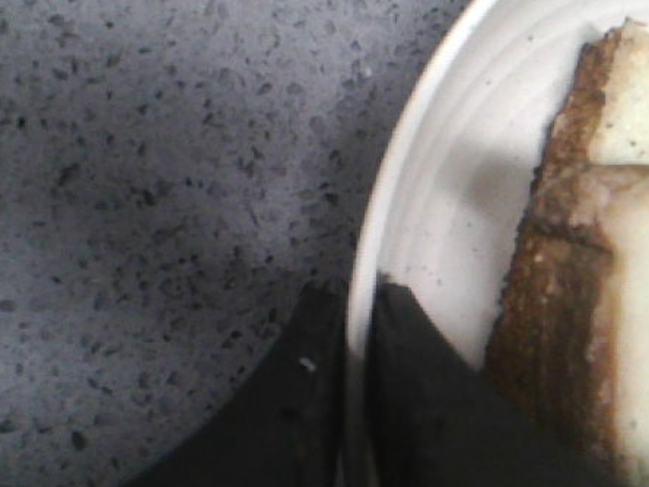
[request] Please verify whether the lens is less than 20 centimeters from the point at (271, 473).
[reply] Yes
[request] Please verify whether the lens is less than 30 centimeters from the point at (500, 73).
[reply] Yes
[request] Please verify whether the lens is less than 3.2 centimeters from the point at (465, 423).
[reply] No
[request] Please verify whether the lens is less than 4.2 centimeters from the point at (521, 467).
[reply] No
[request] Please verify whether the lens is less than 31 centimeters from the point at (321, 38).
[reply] Yes
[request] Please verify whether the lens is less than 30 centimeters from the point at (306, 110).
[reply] Yes
